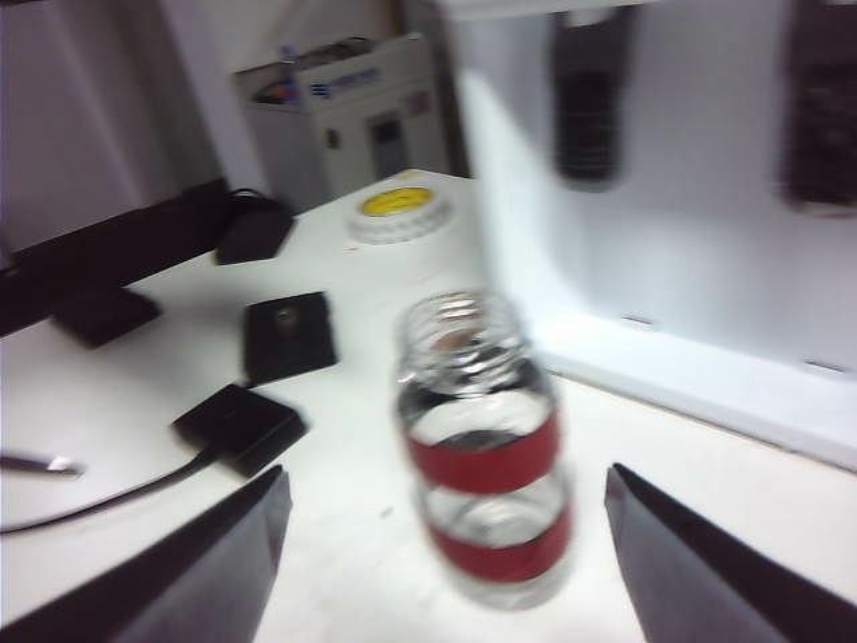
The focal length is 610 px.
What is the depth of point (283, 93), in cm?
179.3
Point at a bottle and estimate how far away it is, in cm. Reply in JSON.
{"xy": [477, 402], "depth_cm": 20.6}
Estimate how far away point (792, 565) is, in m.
0.246
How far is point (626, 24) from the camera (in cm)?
25.1
